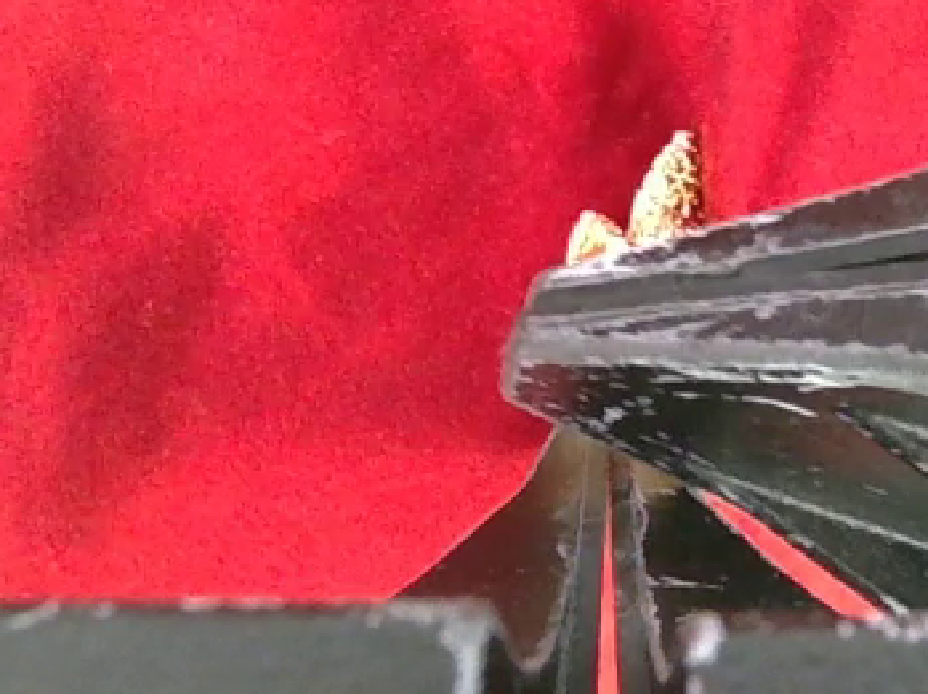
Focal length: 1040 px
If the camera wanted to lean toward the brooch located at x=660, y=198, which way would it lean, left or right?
right
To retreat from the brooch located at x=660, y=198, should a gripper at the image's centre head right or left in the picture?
left
